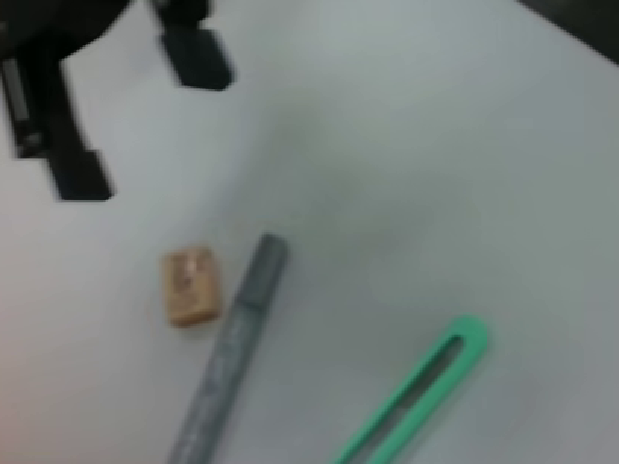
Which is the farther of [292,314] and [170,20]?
[292,314]

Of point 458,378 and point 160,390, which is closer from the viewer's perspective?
point 458,378

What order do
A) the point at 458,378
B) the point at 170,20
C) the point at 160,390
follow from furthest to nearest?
the point at 160,390
the point at 458,378
the point at 170,20

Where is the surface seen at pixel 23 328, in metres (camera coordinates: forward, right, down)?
(0.444, -0.137, 0.046)

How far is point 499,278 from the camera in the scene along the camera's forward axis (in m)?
0.369

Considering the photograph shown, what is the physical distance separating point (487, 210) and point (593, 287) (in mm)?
52

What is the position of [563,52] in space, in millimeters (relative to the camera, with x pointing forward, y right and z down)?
(396, 108, -77)

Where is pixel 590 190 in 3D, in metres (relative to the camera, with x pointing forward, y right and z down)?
(0.369, 0.111, -0.017)

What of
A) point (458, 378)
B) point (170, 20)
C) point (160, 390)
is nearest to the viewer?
point (170, 20)

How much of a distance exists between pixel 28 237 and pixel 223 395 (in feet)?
0.489

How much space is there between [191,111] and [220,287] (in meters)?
0.098

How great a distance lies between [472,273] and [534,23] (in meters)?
0.118

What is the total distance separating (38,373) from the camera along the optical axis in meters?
0.431

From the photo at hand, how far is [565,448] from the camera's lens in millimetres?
337

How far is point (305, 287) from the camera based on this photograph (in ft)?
1.305

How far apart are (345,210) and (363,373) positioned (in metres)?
0.074

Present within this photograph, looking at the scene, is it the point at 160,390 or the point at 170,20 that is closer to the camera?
the point at 170,20

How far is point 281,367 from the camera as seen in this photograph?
0.387m

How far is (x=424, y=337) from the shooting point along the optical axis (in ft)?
1.215

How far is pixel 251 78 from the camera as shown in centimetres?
45.1

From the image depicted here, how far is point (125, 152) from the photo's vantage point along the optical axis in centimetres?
46.2

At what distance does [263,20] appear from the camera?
462 mm

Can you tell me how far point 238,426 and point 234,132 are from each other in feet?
0.462
